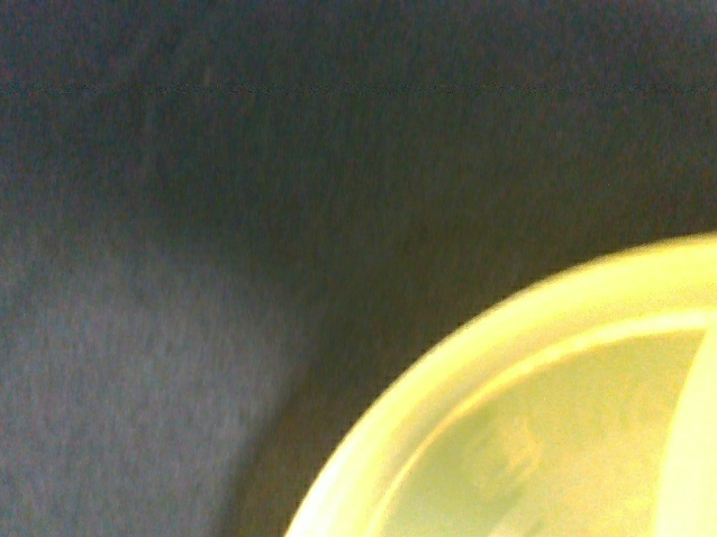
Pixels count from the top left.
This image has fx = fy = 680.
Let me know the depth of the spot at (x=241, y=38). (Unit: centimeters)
14.1 cm
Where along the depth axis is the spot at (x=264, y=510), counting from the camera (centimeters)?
13.9 cm
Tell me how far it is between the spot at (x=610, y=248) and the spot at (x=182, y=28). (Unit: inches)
3.9 in
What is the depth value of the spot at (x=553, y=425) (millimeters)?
135 mm
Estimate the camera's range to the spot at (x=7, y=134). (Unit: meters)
0.142 m
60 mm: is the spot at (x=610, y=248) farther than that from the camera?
yes
